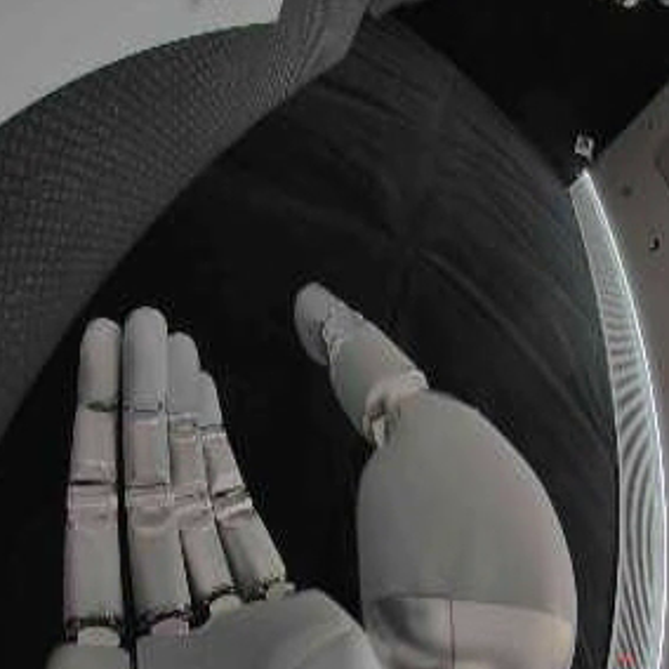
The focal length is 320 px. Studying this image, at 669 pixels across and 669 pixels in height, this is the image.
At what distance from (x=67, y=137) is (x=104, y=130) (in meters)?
0.04

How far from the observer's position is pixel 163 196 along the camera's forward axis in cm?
30.8

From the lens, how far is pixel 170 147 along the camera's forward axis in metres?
0.28

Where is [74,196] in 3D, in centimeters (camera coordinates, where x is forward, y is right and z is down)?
(17.4, -17.9, -8.9)

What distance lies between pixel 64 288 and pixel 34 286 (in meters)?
0.04

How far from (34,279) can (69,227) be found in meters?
0.04

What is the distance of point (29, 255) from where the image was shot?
149 millimetres

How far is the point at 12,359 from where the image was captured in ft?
0.52

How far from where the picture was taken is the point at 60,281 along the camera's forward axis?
0.19 m

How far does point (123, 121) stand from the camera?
0.632 ft

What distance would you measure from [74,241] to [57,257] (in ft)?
0.06

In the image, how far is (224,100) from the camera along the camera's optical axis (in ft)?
1.08

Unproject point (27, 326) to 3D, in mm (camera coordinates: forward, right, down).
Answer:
(166, -223, -18)

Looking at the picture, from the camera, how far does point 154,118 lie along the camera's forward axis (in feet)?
0.75

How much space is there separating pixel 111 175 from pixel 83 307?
106 millimetres

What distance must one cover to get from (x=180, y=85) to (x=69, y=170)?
0.12m

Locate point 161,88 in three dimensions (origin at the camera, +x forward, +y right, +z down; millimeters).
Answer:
(216, -134, -171)

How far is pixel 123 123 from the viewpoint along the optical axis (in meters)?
0.19
